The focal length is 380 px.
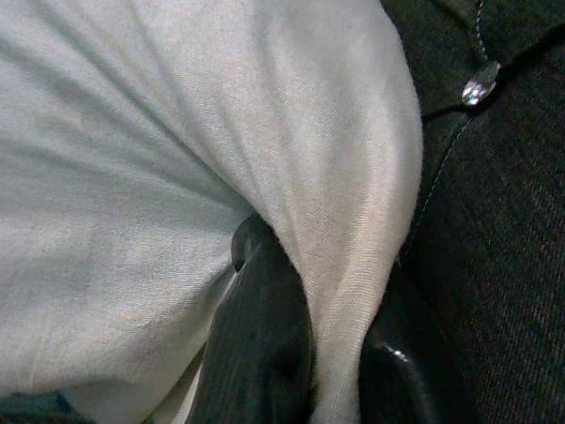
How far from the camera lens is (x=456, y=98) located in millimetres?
155

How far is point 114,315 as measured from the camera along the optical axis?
9.0 centimetres

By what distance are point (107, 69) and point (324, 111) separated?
0.06 meters

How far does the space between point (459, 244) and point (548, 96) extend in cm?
5.2

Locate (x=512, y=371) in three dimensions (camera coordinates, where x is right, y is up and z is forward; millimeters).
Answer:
(59, -41, 99)

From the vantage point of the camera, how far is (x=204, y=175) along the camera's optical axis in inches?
3.56

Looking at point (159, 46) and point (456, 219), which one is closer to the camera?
point (159, 46)

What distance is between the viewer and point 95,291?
92mm

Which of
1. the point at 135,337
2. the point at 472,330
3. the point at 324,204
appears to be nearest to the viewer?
the point at 324,204

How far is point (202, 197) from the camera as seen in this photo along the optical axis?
9.5 cm

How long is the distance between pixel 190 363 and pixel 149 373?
0.033 feet

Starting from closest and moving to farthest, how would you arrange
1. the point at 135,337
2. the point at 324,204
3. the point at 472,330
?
the point at 324,204, the point at 135,337, the point at 472,330

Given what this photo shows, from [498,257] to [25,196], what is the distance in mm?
128

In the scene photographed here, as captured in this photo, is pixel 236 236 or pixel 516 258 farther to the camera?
pixel 516 258

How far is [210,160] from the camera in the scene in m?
0.08

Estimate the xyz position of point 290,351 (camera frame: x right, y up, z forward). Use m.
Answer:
(0.001, -0.020, 0.055)

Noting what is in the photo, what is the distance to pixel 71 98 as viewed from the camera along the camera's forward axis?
0.09 meters

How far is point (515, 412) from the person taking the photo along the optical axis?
0.10 meters

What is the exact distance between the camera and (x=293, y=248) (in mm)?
66

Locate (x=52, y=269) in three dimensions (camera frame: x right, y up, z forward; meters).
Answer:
(-0.056, -0.014, 0.092)

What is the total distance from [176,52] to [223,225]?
0.04 metres

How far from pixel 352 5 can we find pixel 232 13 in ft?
0.08

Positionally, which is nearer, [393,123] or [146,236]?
[393,123]
